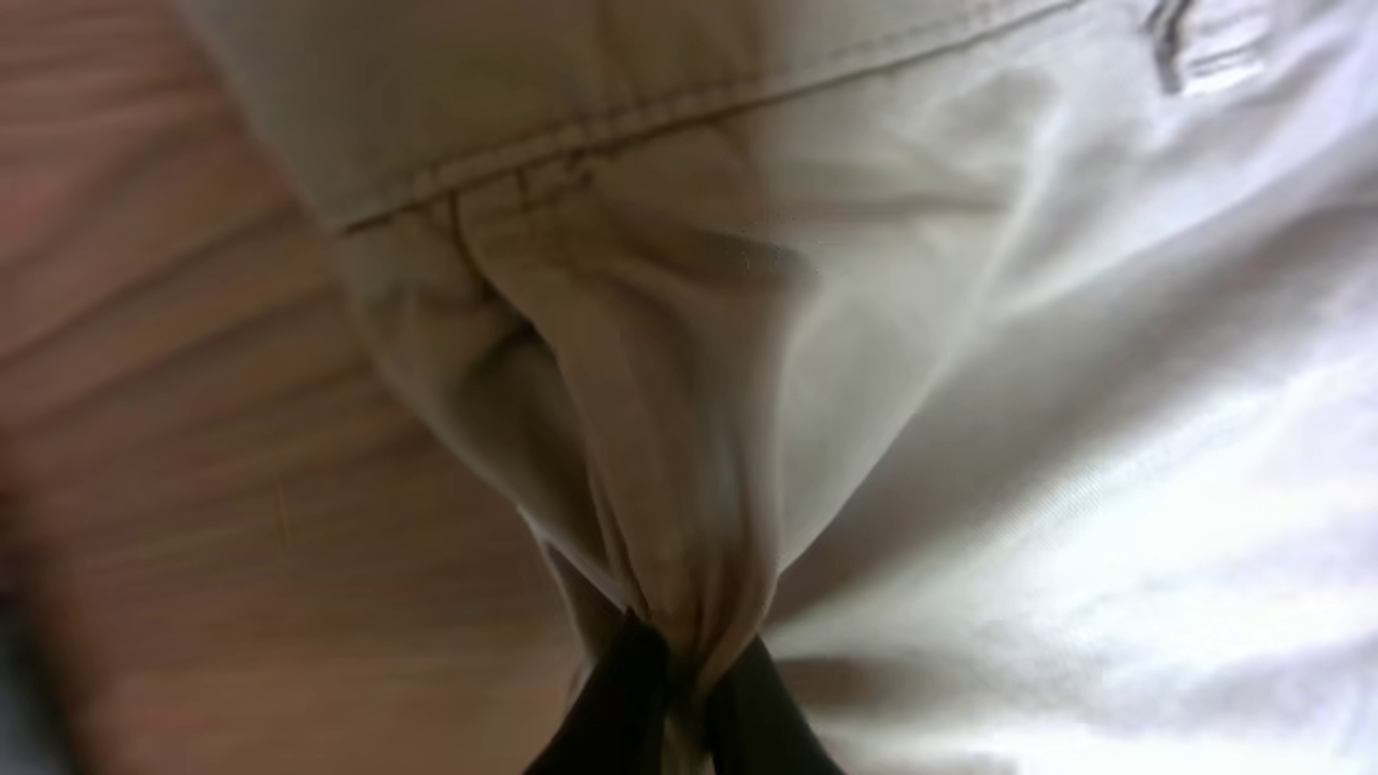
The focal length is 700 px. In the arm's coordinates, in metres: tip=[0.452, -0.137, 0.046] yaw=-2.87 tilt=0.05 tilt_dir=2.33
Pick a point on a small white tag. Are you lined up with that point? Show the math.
Small white tag: at (1228, 63)
Where the gripper would land: (682, 439)
Offset right in the image ≈ 0.085 m
Offset up in the image ≈ 0.069 m
Image right, in the arm's axes = (cos(yaw), sin(yaw)) = (cos(-2.87), sin(-2.87)) = (-0.963, -0.268)
Image up, in the arm's axes = (-sin(yaw), cos(yaw)) = (0.268, -0.963)
Move = offset right × image right + offset up × image up = 0.085 × (-0.963, -0.268) + 0.069 × (0.268, -0.963) = (-0.063, -0.089) m
Goal = tip + move = (0.452, -0.137) + (-0.063, -0.089) = (0.389, -0.226) m
Distance to move = √((-0.063)² + (-0.089)²) = 0.109 m
Lined up (within 0.02 m)? 0.109 ≥ 0.02, so no
